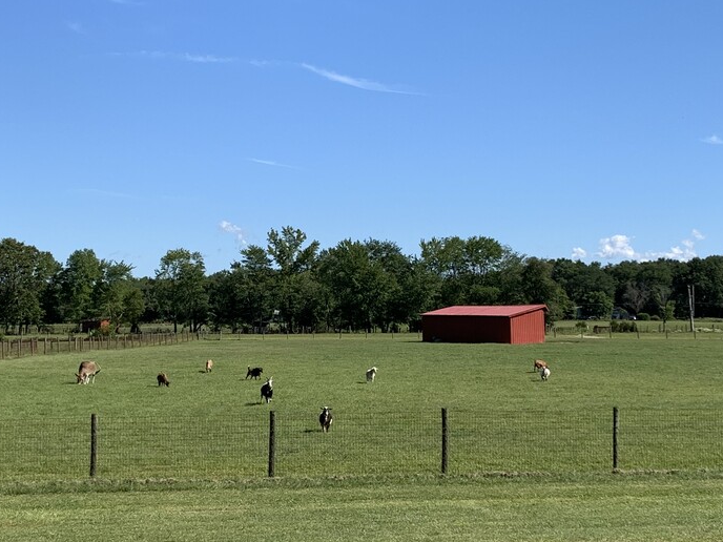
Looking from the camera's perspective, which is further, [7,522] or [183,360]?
[183,360]

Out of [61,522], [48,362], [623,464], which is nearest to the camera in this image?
[61,522]

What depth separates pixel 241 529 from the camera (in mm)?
9329

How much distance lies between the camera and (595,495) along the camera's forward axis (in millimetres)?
11513

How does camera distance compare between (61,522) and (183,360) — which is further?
(183,360)

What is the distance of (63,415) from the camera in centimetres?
2167

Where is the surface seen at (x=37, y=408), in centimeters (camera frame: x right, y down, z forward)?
(-1014, 429, 2361)

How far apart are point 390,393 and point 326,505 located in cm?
1640

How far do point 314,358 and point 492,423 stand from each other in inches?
1193

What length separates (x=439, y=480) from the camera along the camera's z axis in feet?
42.7

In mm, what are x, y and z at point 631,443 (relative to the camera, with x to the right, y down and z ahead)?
(5861, 3765, 16607)

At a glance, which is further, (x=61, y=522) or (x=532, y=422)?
(x=532, y=422)

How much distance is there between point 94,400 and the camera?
25577 mm

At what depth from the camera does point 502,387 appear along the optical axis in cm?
2958

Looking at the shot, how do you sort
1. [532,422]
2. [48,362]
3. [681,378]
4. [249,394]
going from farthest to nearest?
[48,362]
[681,378]
[249,394]
[532,422]

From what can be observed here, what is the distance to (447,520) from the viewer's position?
32.1 feet

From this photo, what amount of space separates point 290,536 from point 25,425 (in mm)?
12427

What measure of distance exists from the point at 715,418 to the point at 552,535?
517 inches

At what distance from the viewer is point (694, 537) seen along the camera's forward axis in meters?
8.68

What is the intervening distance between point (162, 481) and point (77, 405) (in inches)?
494

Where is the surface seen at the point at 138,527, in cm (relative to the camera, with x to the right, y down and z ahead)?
(-280, 322, 946)

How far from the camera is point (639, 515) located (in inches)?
394

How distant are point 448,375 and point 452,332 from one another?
139ft
